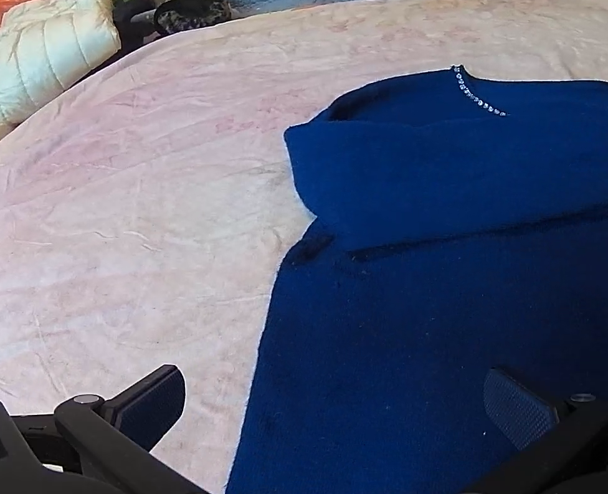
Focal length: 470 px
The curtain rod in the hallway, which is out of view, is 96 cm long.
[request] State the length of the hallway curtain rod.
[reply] The hallway curtain rod is 96 cm long.
[request] depth from camera for pixel (445, 365)
[cm]
[reply] About 20.3 cm
[request] How far away from the viewer does the pink bedsheet at (92, 230) sit, in cm?
[reply] About 35.4 cm
[request] Tell me the distance from the camera to the cream quilted jacket at (42, 55). [cm]
[reply] About 66.8 cm
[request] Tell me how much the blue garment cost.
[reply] I can't tell the garment's price from the photo.
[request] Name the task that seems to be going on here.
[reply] Folding clothes
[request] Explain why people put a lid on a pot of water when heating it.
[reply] A lid traps heat and steam, so the water boils faster.
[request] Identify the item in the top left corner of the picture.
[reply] It is a cream-coloured, quilted, puffy item, possibly a jacket.
